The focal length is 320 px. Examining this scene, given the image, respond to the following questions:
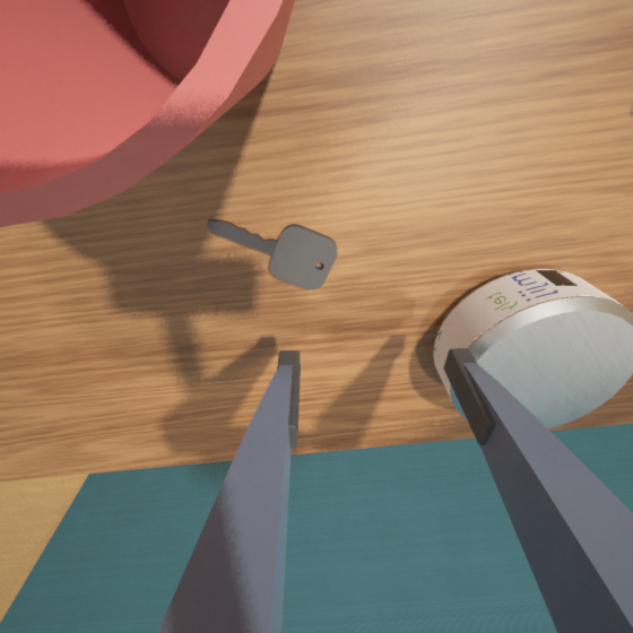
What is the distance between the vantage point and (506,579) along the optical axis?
431 mm

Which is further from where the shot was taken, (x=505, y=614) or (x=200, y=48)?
(x=505, y=614)

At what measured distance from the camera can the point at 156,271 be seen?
6.04 inches

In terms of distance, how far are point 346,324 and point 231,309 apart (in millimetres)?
61

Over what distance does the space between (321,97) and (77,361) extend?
0.186m

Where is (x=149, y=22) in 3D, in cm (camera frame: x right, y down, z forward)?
(-5.3, -9.3, 10.2)

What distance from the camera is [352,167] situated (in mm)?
130

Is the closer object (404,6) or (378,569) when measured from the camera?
(404,6)

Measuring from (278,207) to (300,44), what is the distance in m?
0.055

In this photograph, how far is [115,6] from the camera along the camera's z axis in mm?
95

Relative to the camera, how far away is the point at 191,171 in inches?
5.09

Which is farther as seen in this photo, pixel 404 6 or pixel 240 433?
pixel 240 433

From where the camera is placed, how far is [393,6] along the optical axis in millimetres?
104

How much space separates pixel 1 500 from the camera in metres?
1.901

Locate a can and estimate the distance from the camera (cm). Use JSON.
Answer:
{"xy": [543, 341], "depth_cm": 13.6}

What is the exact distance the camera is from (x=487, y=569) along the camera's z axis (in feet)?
1.453

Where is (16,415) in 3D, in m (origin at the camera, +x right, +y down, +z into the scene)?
(-0.194, 0.064, 0.207)

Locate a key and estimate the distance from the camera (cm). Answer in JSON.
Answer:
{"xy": [287, 251], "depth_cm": 14.5}

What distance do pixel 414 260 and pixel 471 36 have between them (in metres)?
0.081
